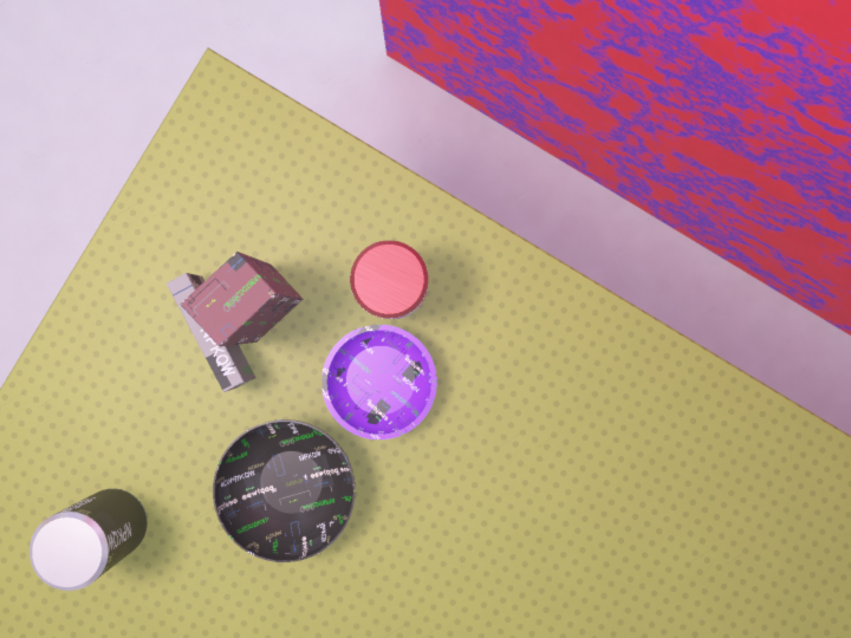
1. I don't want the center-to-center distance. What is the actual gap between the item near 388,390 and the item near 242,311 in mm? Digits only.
54
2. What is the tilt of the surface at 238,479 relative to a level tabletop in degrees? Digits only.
45
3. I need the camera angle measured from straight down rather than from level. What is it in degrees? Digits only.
0
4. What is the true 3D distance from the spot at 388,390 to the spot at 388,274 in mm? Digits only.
157
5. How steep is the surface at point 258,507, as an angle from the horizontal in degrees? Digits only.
35
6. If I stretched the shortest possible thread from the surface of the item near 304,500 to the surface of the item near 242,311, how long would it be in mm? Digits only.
73
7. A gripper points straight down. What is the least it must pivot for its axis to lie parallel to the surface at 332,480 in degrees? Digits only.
53
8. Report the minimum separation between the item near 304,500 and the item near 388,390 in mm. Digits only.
14
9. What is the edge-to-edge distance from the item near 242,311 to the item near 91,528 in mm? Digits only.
187
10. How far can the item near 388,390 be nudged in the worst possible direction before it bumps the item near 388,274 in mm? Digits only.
6
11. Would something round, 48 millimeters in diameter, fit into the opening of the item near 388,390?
Yes.
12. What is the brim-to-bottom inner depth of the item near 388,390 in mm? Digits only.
29
